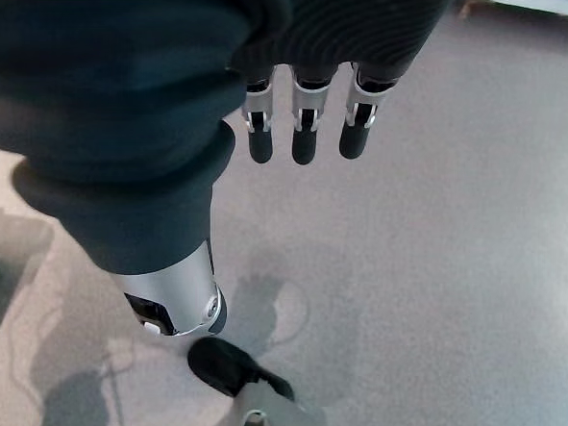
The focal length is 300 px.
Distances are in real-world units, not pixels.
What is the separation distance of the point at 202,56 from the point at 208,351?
0.520 meters

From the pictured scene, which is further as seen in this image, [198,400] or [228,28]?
[198,400]

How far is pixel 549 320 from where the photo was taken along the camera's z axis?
0.602 metres

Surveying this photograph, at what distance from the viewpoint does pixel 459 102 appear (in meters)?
0.811

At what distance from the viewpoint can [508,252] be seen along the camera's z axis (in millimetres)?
653

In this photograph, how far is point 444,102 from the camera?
80.7 cm

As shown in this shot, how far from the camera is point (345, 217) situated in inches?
25.67

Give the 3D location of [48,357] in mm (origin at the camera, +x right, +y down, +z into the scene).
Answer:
(-409, 250, 502)

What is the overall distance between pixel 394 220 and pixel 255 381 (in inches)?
16.56

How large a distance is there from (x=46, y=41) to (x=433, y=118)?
33.10 inches

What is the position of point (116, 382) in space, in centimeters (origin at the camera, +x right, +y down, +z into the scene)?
(-28.6, 28.9, 49.9)

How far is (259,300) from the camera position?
0.570 metres

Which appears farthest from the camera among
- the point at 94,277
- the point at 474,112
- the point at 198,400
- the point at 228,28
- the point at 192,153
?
the point at 474,112

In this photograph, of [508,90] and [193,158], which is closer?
[193,158]

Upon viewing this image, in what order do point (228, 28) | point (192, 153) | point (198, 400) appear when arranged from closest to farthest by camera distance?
point (228, 28)
point (192, 153)
point (198, 400)

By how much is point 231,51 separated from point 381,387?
0.601m

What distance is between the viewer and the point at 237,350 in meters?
0.523

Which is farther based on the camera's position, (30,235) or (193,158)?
(30,235)

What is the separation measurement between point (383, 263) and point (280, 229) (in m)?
0.221

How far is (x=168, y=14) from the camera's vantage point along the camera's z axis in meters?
0.099

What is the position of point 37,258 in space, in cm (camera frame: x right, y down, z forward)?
(-47.6, 8.7, 56.4)

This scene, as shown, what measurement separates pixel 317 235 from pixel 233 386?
0.317 metres

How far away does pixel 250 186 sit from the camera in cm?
66.3
